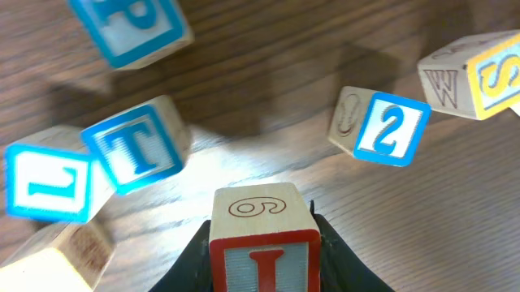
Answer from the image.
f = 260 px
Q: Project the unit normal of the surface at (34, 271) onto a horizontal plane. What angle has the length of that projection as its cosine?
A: Roughly 85°
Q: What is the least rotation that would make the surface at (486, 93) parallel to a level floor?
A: Roughly 1°
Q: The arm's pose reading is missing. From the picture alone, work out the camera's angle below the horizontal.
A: Roughly 71°
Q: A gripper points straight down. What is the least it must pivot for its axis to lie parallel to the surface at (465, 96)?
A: Roughly 2°
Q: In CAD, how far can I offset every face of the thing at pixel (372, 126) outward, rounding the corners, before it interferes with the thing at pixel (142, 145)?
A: Roughly 6.9 centimetres
